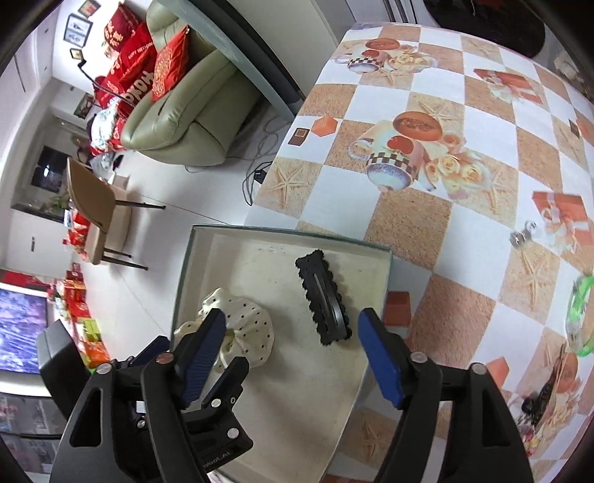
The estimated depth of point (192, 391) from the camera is 2.7 inches.
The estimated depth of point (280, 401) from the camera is 7.5 inches.
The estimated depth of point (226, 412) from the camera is 4.5 inches.
